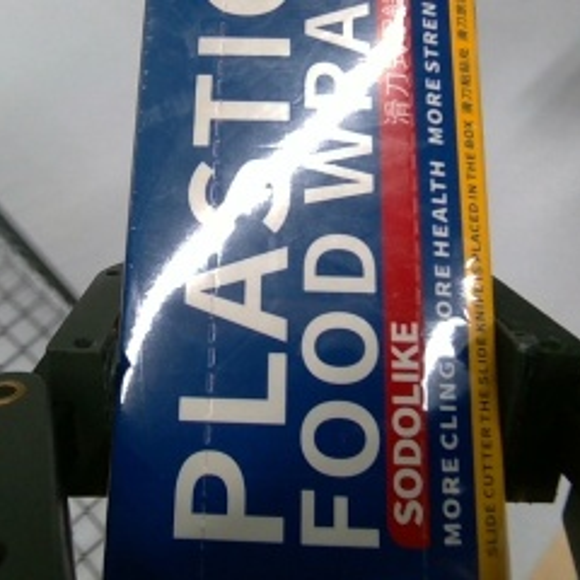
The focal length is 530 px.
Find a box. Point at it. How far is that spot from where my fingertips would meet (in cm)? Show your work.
Where the fingertips would meet: at (283, 299), depth ~ 11.2 cm
Box: at (305, 443), depth ~ 7.1 cm
Forward = object depth - fingertip depth = 7.1 - 11.2 = -4.1 cm
Right of the fingertips ~ -0.1 cm
Down from the fingertips ~ 1.9 cm
Straight-line distance = sqrt(forward**2 + right**2 + down**2) = sqrt((-4.1)**2 + (-0.1)**2 + 1.9**2) = 4.5 cm
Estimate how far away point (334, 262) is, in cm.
7.7
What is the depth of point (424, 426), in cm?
7.2
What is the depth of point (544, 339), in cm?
7.2
